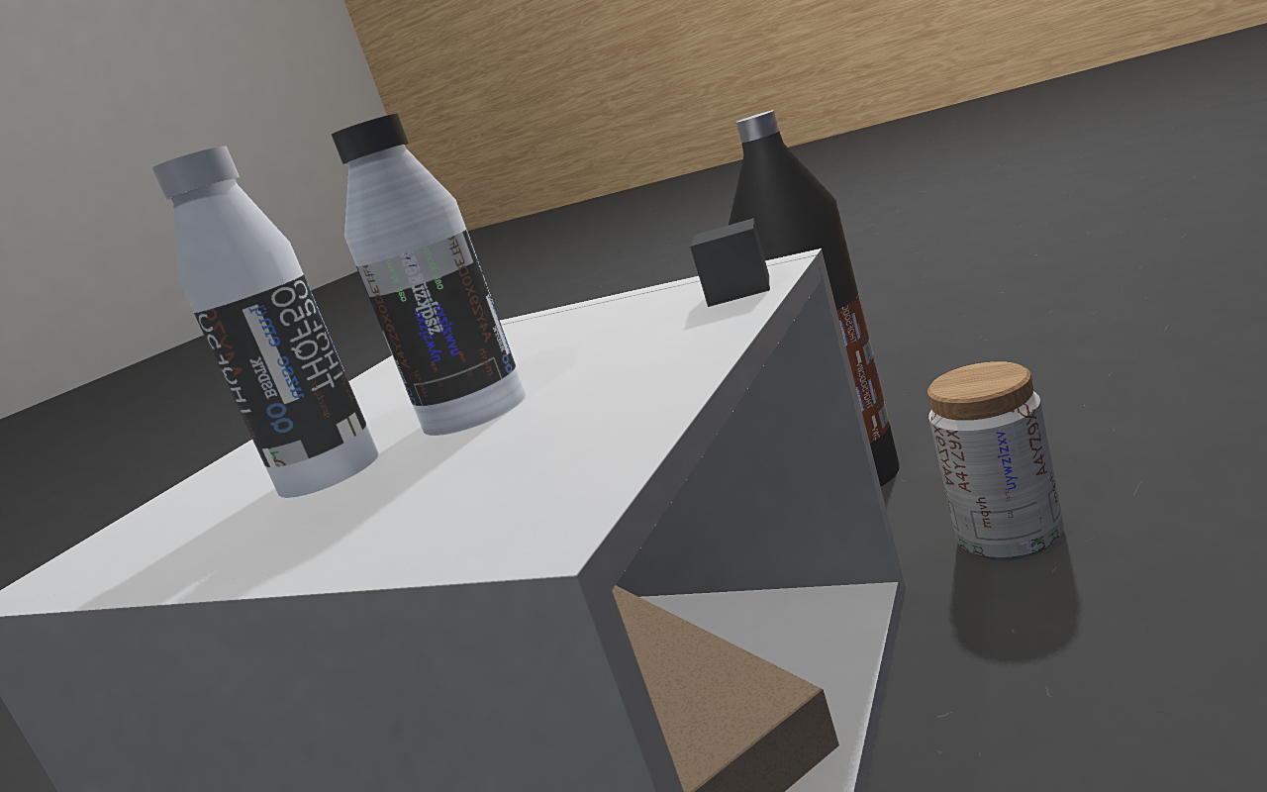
In the real scene, the spot at (545, 383) and the cube at (730, 262) are separated by 0.12 metres, point to point.
The camera is separated from the jar at (995, 460) by 0.58 metres.
Between the cube at (730, 262) and the bottle at (425, 282), the one lying at greater depth is the cube.
A straight line from the bottle at (425, 282) to the jar at (995, 460) would be 0.38 metres long.
Measured from the camera, the spot at (951, 8) sits behind the spot at (782, 446) by 2.63 metres.
The distance from the camera to the spot at (559, 196) exceeds that to the spot at (984, 373) by 3.79 metres.
Measured from the camera, the spot at (482, 259) sits behind the spot at (545, 383) by 2.83 metres.
Measured from the camera, the spot at (670, 649) is 0.54 metres away.
